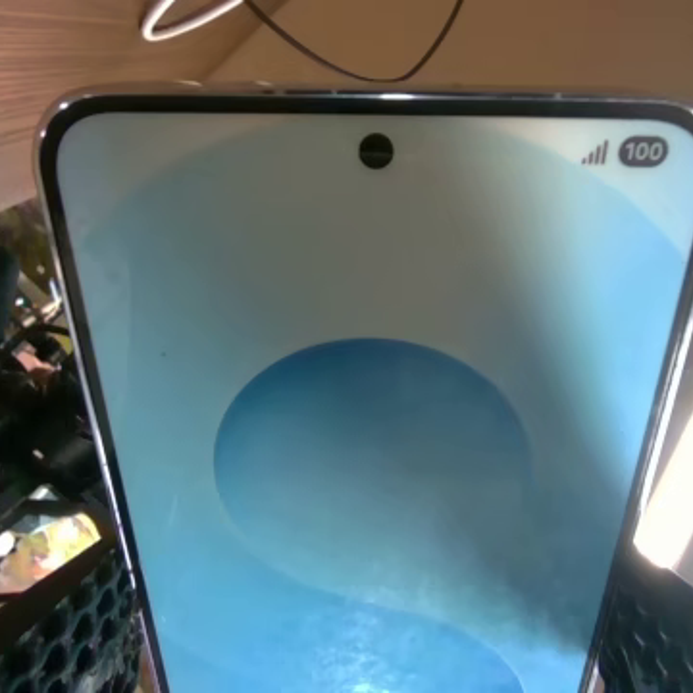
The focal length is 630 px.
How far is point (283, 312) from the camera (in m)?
0.072
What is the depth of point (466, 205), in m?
0.066
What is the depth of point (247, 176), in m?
0.065
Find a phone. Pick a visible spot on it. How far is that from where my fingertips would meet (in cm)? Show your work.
Where the fingertips would meet: pixel (367, 570), depth ~ 9.5 cm
Phone: pixel (384, 272), depth ~ 7.0 cm
Forward = object depth - fingertip depth = 7.0 - 9.5 = -2.5 cm
Right of the fingertips ~ 0.2 cm
Down from the fingertips ~ -4.2 cm
Total distance = sqrt(forward**2 + right**2 + down**2) = sqrt((-2.5)**2 + 0.2**2 + (-4.2)**2) = 4.9 cm
